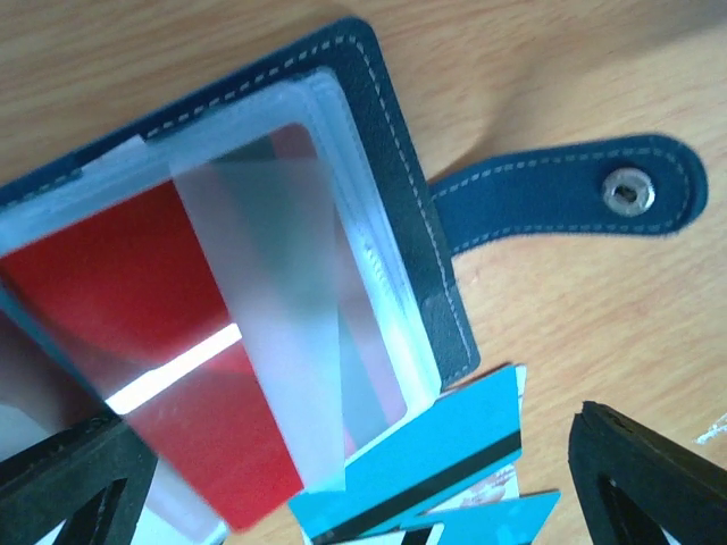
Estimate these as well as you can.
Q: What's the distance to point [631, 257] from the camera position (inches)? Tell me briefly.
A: From the viewpoint of this photo, point [631, 257] is 5.7 in away.
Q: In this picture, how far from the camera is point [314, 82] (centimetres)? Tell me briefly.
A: Point [314, 82] is at a depth of 7.9 cm.
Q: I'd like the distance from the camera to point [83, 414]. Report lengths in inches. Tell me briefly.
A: Seen from the camera, point [83, 414] lies at a depth of 3.6 in.
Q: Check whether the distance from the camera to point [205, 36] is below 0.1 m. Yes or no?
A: Yes.
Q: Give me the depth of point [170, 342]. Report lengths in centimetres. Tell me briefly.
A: Point [170, 342] is at a depth of 8.4 cm.
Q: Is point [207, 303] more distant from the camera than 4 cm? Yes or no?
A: Yes.
